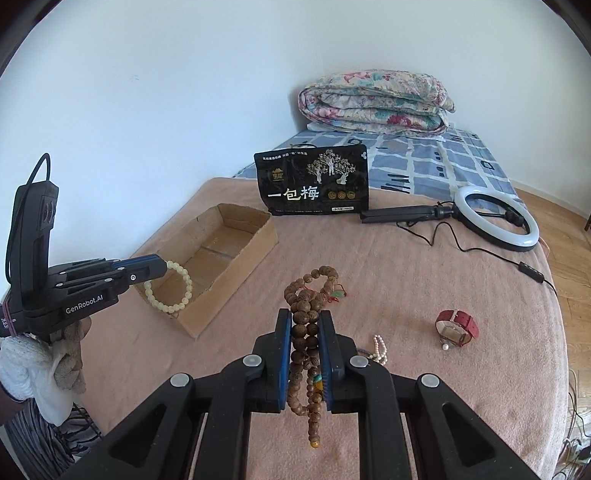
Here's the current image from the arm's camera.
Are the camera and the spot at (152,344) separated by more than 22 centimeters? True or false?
True

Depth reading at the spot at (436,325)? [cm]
25.7 centimeters

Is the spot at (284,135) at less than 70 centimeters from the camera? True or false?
False

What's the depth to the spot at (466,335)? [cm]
23.6 centimeters

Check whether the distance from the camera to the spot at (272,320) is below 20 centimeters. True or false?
False

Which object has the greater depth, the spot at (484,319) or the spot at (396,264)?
The spot at (396,264)

